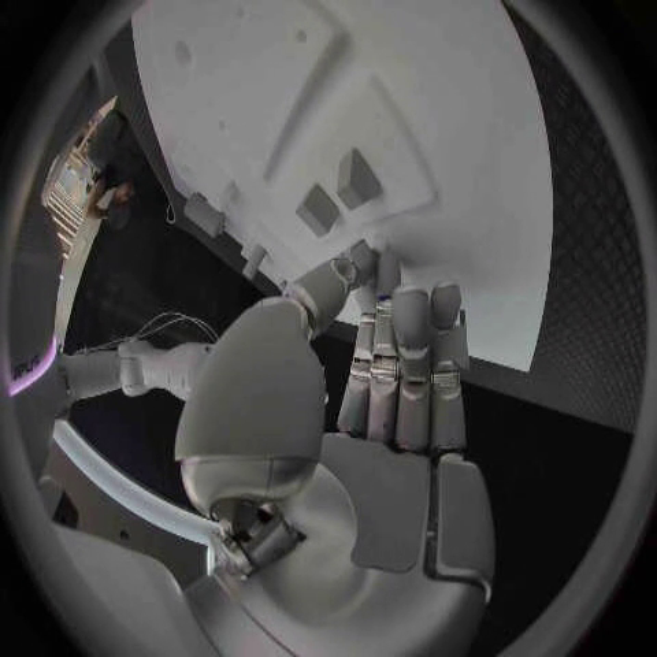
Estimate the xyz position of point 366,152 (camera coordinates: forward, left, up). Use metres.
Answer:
(0.068, -0.016, 0.063)

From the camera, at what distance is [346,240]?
14.1cm

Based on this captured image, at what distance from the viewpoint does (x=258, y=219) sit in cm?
19.1

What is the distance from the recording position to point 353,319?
323mm

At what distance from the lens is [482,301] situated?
10.6cm

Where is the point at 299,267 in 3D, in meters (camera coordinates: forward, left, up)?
(0.231, 0.042, 0.062)

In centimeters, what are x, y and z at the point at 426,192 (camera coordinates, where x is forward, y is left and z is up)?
(6.8, -4.2, 4.9)

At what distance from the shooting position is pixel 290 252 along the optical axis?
215 mm

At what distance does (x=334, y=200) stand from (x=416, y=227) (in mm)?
51

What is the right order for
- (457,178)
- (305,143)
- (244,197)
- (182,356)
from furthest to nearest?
1. (182,356)
2. (244,197)
3. (305,143)
4. (457,178)

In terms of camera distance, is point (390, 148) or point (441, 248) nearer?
point (390, 148)

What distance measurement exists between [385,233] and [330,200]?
4.0 cm

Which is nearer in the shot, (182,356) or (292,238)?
(292,238)

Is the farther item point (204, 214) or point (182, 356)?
point (182, 356)

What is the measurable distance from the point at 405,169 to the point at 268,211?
14.3 centimetres

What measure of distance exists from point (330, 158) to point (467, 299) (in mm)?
120

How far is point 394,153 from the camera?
0.205 ft

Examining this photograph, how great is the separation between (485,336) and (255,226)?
254 mm

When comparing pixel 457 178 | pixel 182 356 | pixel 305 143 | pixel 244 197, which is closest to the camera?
pixel 457 178

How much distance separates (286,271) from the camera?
0.850ft

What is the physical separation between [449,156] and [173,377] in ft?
1.663

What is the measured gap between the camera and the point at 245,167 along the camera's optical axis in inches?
4.81

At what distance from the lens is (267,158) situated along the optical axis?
98 mm
